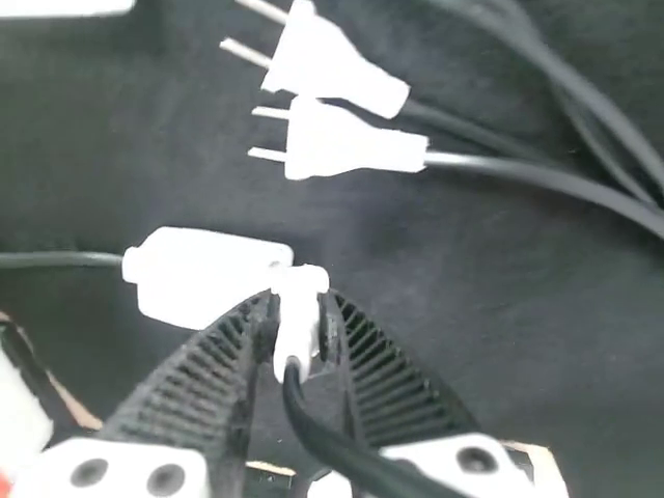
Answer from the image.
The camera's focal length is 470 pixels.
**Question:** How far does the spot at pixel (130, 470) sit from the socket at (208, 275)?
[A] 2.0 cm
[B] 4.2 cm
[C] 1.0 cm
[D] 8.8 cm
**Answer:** [D] 8.8 cm

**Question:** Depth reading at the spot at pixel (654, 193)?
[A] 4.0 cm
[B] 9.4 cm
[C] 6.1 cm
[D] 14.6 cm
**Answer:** [D] 14.6 cm

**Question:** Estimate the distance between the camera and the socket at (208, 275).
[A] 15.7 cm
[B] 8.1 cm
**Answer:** [A] 15.7 cm

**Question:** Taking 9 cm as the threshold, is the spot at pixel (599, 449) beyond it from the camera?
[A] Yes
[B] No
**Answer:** [A] Yes

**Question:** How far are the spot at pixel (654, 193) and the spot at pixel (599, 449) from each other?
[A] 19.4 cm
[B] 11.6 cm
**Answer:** [B] 11.6 cm

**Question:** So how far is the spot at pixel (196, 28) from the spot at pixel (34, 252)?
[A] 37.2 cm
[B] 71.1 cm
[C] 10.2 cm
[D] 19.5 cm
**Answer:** [C] 10.2 cm

